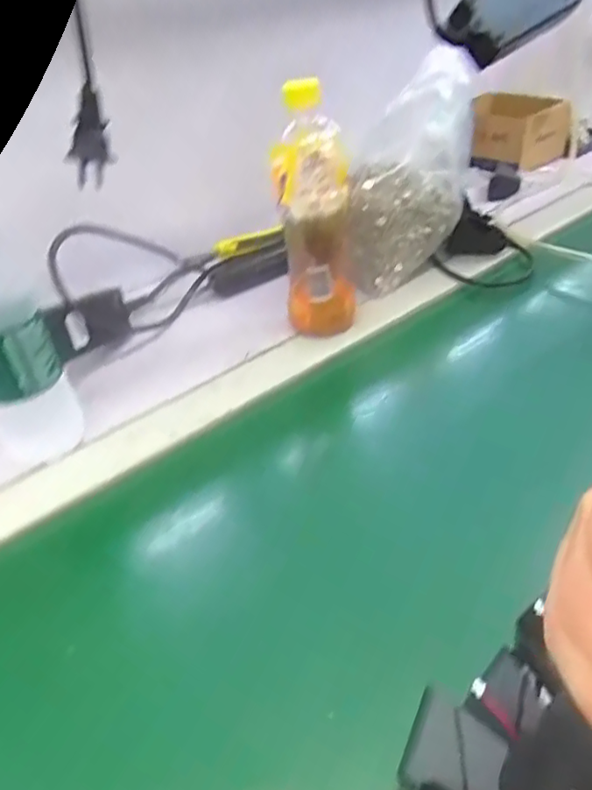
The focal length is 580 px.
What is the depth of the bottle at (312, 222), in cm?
52.5
